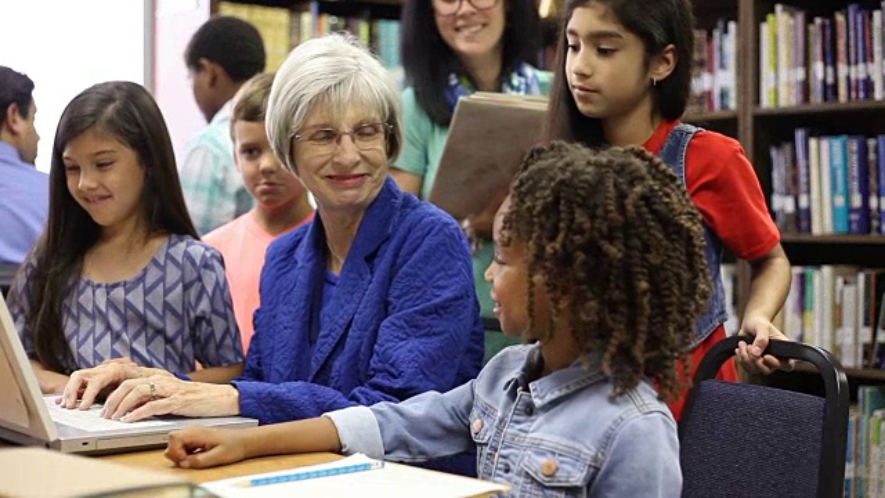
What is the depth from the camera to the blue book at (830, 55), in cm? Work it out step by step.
Edge pixels: (828, 17), (830, 101)
Real size parallel to the image plane ~ 23.6 cm
Size in the image = sqrt((830 - 828)**2 + (101 - 17)**2) = 84 px
Focal length ~ 1200 px
Distance = focal length * real size / size in the image = 1200 * 23.6 / 84 = 337.1 cm
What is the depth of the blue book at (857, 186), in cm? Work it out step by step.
Edge pixels: (856, 136), (859, 235)
Real size parallel to the image plane ~ 27.2 cm
Size in the image = sqrt((859 - 856)**2 + (235 - 136)**2) = 99 px
Distance = focal length * real size / size in the image = 1200 * 27.2 / 99 = 329.7 cm
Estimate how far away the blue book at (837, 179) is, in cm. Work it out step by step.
Edge pixels: (837, 136), (841, 233)
Real size parallel to the image plane ~ 27.1 cm
Size in the image = sqrt((841 - 837)**2 + (233 - 136)**2) = 97 px
Distance = focal length * real size / size in the image = 1200 * 27.1 / 97 = 335.3 cm
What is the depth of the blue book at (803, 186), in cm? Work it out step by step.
Edge pixels: (801, 128), (803, 232)
Real size parallel to the image plane ~ 29.8 cm
Size in the image = sqrt((803 - 801)**2 + (232 - 128)**2) = 104 px
Distance = focal length * real size / size in the image = 1200 * 29.8 / 104 = 343.8 cm
